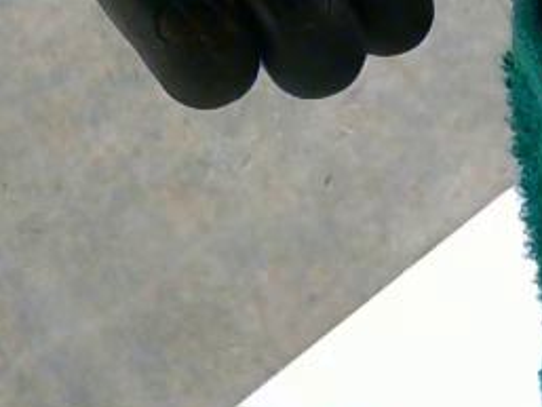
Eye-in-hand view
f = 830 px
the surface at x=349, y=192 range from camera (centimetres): 65.9
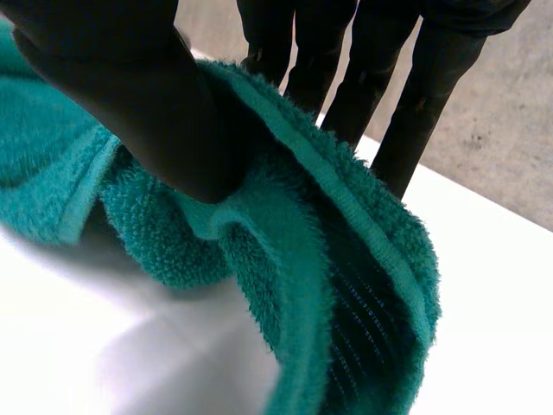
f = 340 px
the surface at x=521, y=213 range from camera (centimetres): 52.2
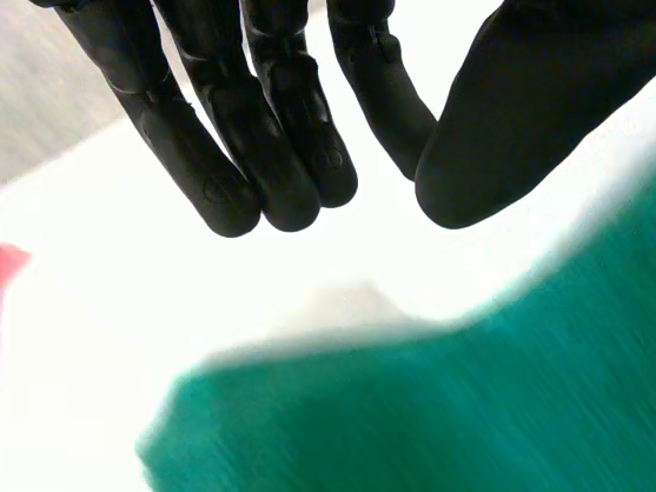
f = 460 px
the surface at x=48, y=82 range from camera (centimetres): 47.8
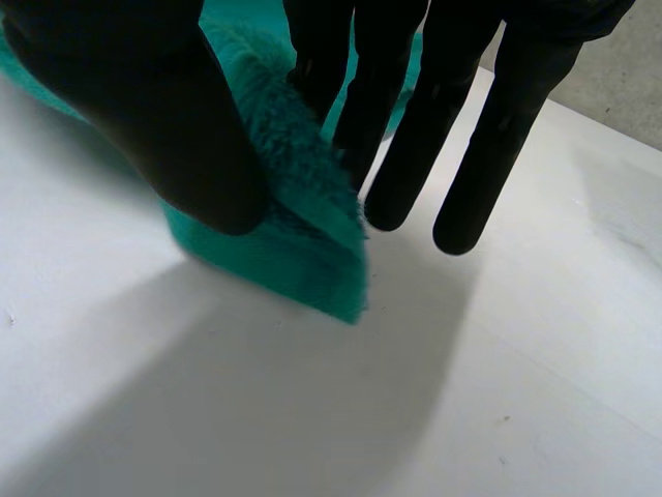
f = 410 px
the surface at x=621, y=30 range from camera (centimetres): 50.0
